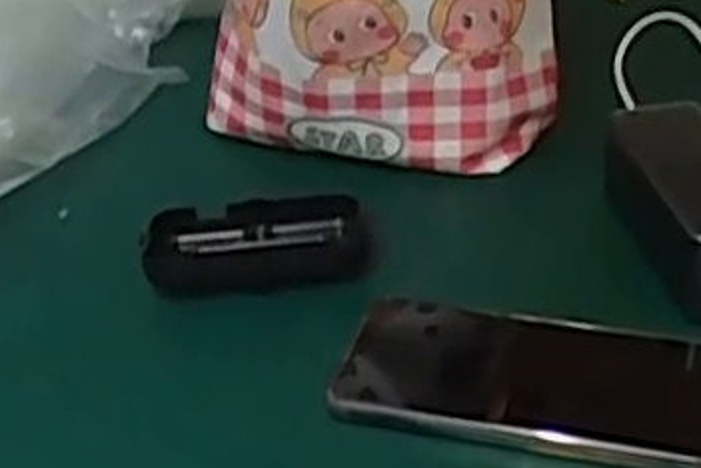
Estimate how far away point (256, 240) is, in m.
0.610
